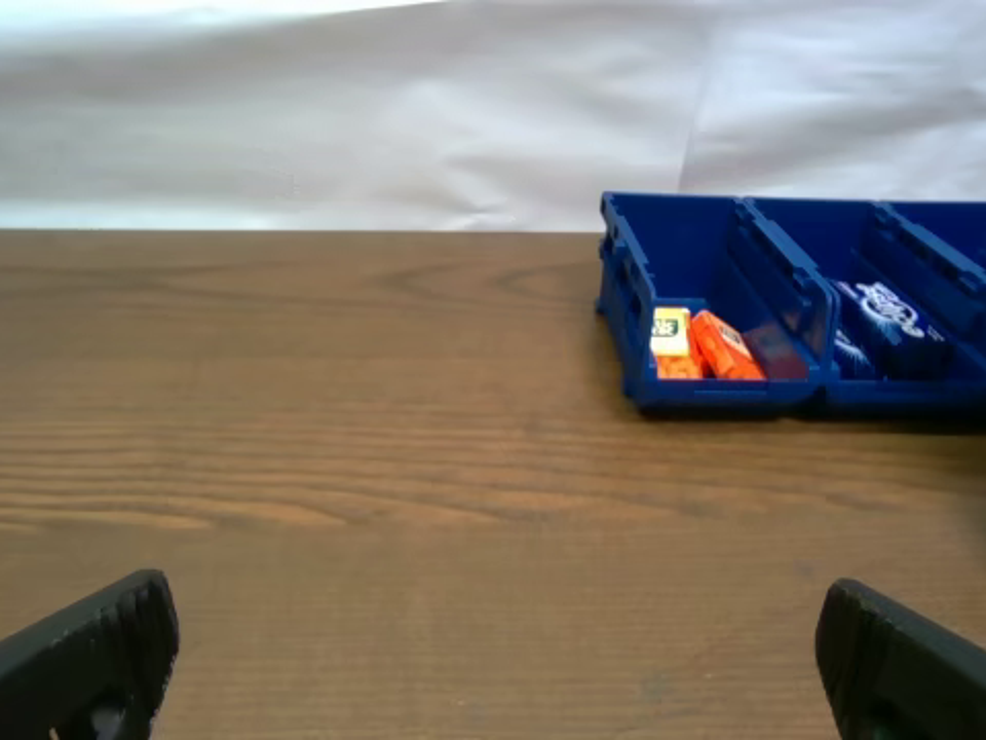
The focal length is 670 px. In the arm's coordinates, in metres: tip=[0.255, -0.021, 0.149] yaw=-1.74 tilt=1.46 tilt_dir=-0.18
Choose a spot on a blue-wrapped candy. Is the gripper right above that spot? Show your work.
Blue-wrapped candy: pixel (896, 336)
Spot straight below the gripper: below the image
Offset right in the image ≈ 0.228 m
Offset up in the image ≈ 0.283 m
Image right, in the arm's axes = (cos(yaw), sin(yaw)) = (cos(-1.74), sin(-1.74)) = (-0.168, -0.986)
Image up, in the arm's axes = (-sin(yaw), cos(yaw)) = (0.986, -0.168)
Move = offset right × image right + offset up × image up = 0.228 × (-0.168, -0.986) + 0.283 × (0.986, -0.168) = (0.241, -0.272) m
Target = tip + move = (0.255, -0.021) + (0.241, -0.272) = (0.496, -0.293) m
Length of the move = √(0.241² + (-0.272)²) = 0.363 m
Lined up (within 0.02 m)? 0.363 ≥ 0.02, so no
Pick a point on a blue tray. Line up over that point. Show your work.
Blue tray: pixel (740, 257)
Spot straight below the gripper: below the image
Offset right in the image ≈ 0.155 m
Offset up in the image ≈ 0.362 m
Image right, in the arm's axes = (cos(yaw), sin(yaw)) = (cos(-1.74), sin(-1.74)) = (-0.168, -0.986)
Image up, in the arm's axes = (-sin(yaw), cos(yaw)) = (0.986, -0.168)
Move = offset right × image right + offset up × image up = 0.155 × (-0.168, -0.986) + 0.362 × (0.986, -0.168) = (0.331, -0.214) m
Target = tip + move = (0.255, -0.021) + (0.331, -0.214) = (0.586, -0.235) m
Length of the move = √(0.331² + (-0.214)²) = 0.394 m
Lined up before the move (within 0.02 m)? 0.394 ≥ 0.02, so no
